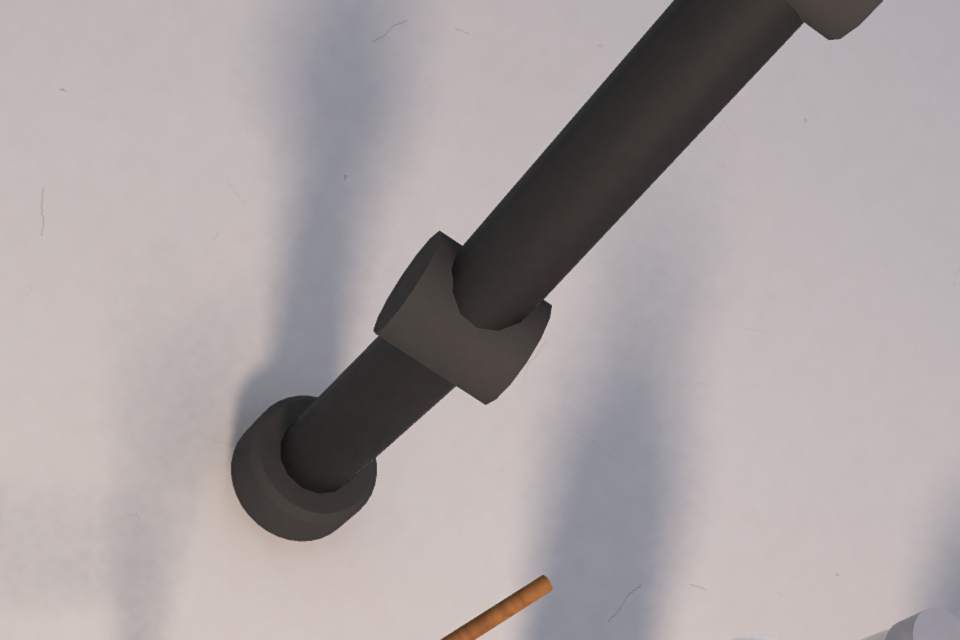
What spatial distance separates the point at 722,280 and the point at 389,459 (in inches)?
11.48

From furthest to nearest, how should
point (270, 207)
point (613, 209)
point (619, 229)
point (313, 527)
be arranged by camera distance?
1. point (619, 229)
2. point (270, 207)
3. point (313, 527)
4. point (613, 209)

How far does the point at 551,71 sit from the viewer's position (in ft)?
3.757

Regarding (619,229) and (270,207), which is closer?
(270,207)

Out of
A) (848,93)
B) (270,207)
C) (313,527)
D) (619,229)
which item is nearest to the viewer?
(313,527)

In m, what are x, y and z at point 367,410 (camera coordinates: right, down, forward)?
(-0.052, 0.042, 0.812)

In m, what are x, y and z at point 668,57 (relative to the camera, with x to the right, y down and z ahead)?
(0.069, -0.096, 0.643)

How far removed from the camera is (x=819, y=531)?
3.542 feet

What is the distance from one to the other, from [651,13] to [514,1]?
11.3cm

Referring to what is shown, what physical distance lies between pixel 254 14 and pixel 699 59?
0.473 m

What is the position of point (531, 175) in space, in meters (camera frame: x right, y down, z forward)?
(0.021, -0.058, 0.704)

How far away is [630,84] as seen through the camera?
0.657 metres

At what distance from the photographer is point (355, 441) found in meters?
0.834

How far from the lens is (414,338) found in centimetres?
74.6

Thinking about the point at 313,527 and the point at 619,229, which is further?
the point at 619,229

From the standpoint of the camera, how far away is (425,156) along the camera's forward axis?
1063 millimetres

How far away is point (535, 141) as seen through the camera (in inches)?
43.74

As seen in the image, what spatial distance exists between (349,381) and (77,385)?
159 millimetres

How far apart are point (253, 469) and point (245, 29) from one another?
0.297 metres

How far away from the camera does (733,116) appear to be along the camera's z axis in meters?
1.209

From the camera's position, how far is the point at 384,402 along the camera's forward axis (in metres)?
0.801

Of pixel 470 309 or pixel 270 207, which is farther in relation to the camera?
pixel 270 207

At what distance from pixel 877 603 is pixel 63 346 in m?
0.517
